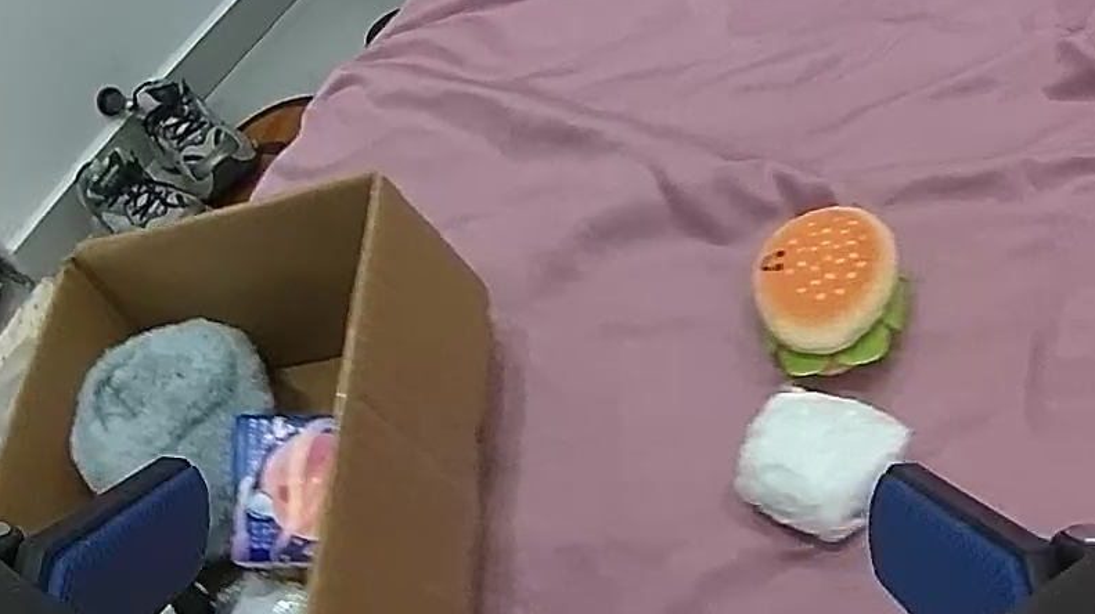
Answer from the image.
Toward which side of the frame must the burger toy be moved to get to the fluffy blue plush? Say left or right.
left
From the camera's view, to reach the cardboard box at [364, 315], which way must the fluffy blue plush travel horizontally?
right
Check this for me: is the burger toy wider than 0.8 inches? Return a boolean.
true
